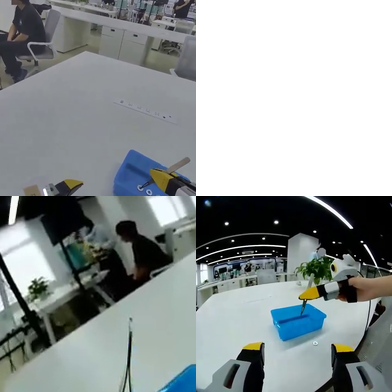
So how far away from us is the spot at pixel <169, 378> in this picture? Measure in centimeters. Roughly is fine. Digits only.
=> 29
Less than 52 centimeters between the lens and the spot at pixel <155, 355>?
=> yep
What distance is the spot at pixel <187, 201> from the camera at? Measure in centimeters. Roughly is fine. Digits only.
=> 499
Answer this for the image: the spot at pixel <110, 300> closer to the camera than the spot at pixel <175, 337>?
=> nope
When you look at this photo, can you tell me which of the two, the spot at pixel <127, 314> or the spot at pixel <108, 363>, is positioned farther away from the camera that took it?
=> spot at pixel <127, 314>
